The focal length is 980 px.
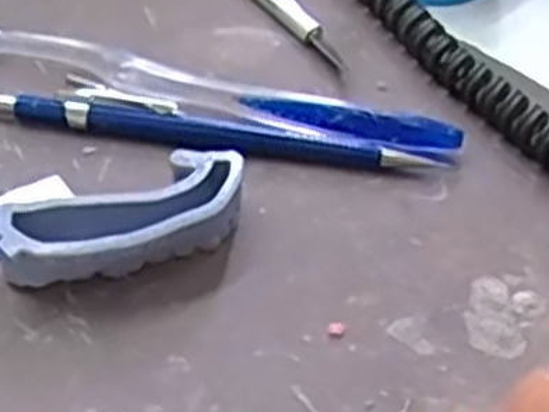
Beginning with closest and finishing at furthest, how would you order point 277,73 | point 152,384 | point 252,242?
1. point 152,384
2. point 252,242
3. point 277,73

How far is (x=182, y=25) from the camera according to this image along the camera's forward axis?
0.346 m

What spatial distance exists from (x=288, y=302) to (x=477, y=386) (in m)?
0.053

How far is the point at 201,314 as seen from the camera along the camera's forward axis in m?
0.256

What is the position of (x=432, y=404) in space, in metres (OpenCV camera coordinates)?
(0.039, 0.049, 0.242)

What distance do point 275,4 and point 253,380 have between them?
160 millimetres

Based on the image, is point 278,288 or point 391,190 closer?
point 278,288

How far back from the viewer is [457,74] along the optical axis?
325mm

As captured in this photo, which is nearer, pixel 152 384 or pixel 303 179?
pixel 152 384

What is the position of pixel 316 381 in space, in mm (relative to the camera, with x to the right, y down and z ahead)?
(11, 43, 245)

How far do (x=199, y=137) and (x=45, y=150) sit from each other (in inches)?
1.79

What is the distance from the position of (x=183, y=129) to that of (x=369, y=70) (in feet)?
0.241

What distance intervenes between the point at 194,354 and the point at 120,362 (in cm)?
1.8

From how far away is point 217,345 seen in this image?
0.250 m

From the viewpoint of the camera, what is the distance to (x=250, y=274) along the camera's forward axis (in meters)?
0.267

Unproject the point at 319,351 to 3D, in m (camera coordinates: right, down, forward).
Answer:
(0.012, 0.037, 0.251)

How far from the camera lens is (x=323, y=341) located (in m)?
0.253

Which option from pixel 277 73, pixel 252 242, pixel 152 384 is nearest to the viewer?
pixel 152 384

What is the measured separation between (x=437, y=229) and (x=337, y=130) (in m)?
0.044

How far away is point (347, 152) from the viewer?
0.975 ft

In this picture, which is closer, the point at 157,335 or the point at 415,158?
the point at 157,335

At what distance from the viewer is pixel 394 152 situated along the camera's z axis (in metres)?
0.297

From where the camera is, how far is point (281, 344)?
0.252 m
